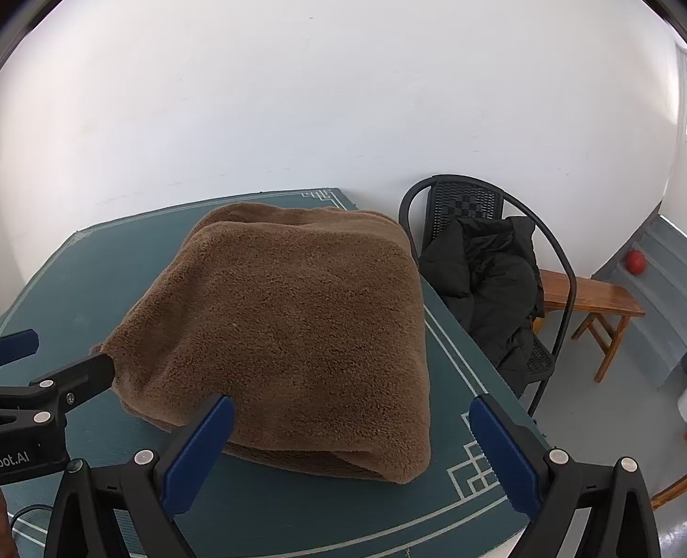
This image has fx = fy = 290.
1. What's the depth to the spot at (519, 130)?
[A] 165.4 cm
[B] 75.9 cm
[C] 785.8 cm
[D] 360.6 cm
[B]
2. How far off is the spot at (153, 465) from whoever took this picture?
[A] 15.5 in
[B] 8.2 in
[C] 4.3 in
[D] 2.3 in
[D]
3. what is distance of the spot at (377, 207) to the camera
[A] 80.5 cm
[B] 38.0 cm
[A]
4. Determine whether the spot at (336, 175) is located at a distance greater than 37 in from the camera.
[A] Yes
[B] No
[B]
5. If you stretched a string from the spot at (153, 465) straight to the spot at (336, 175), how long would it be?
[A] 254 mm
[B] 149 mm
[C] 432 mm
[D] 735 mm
[D]
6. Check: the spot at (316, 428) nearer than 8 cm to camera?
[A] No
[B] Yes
[A]
